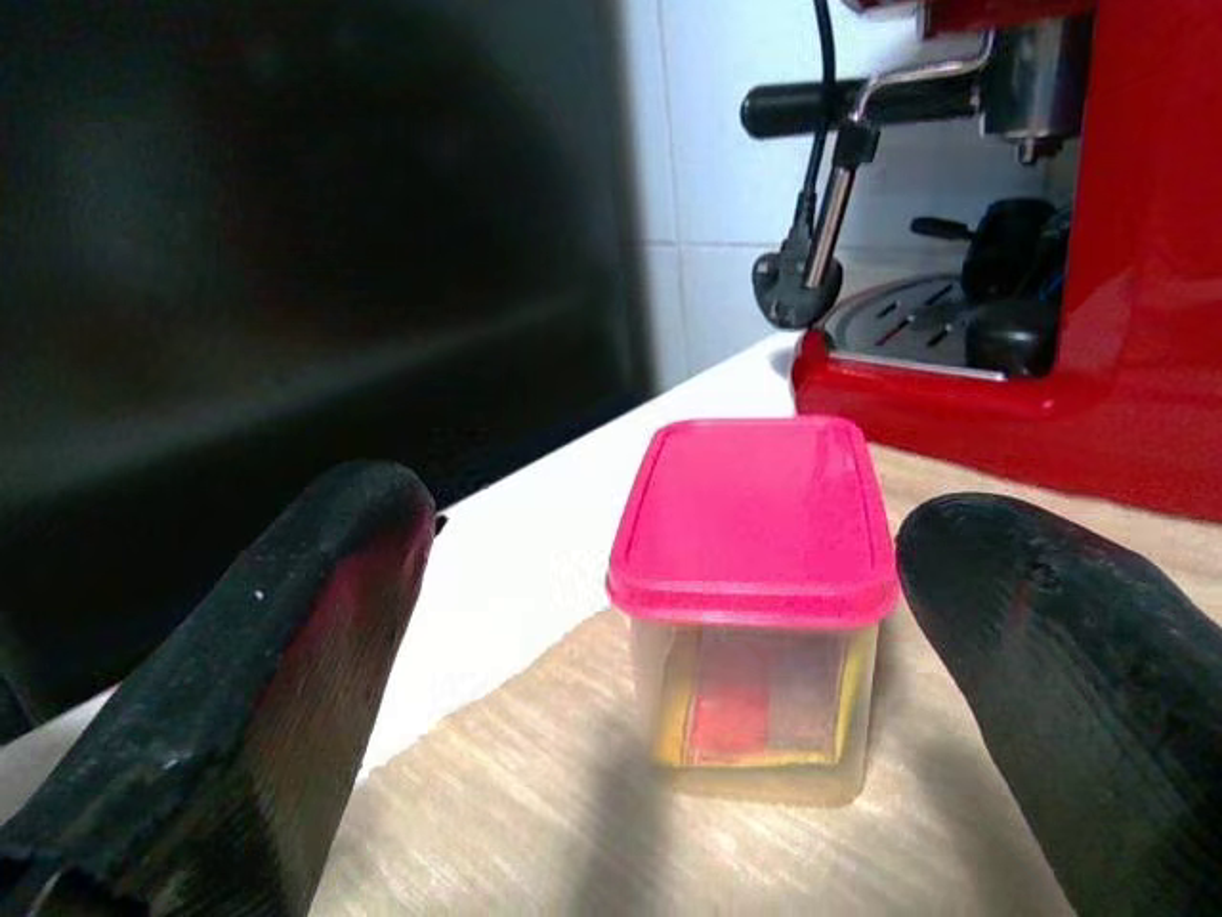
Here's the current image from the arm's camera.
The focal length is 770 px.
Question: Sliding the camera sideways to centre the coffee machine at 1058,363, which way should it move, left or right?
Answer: Right.

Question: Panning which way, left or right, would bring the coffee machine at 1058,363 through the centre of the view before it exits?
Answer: Right.

